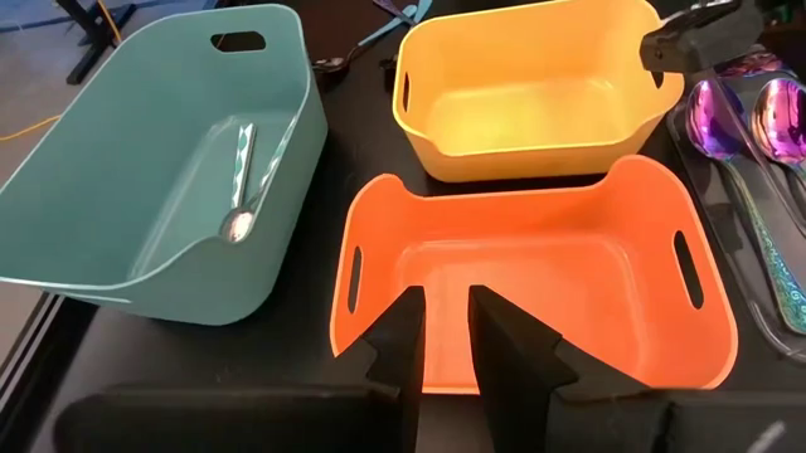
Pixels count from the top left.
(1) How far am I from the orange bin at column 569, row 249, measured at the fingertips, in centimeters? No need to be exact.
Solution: 23
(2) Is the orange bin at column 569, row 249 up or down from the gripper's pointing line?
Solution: down
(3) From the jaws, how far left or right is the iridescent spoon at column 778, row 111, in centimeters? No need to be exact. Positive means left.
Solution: -27
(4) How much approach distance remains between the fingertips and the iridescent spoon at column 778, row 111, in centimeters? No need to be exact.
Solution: 22
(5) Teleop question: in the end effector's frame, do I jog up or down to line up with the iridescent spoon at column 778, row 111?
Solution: up
